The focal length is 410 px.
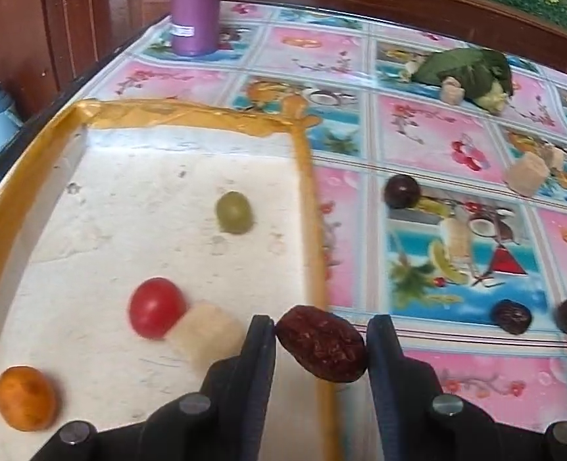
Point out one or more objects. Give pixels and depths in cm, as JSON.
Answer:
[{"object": "dark red date", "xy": [321, 352], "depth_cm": 11.4}, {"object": "green grape", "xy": [233, 212], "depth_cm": 24.9}, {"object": "small orange", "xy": [25, 397], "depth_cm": 14.6}, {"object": "beige cube", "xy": [207, 337], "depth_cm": 17.1}, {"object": "red tomato", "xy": [155, 306], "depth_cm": 19.1}, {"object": "yellow-edged tray", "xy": [318, 230], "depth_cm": 21.6}]

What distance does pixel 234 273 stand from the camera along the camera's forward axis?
0.783ft

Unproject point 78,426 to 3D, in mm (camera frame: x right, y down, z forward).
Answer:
(-44, 41, 70)

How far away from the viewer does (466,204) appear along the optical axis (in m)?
0.300

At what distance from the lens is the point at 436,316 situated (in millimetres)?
228

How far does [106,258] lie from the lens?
236mm

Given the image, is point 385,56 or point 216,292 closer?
point 216,292

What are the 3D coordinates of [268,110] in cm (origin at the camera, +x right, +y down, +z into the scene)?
(-1.5, -11.3, 37.0)

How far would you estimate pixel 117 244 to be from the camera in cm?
24.4

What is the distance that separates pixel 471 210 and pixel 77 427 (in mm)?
302

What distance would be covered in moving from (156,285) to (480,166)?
29.9cm

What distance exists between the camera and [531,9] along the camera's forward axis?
1040 mm

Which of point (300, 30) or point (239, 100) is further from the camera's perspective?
point (300, 30)

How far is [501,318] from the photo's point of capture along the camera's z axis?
219 mm

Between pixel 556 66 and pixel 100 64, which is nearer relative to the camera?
pixel 100 64

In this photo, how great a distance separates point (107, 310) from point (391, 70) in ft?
1.399

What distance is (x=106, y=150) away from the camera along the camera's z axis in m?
0.297

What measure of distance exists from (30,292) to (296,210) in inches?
7.25
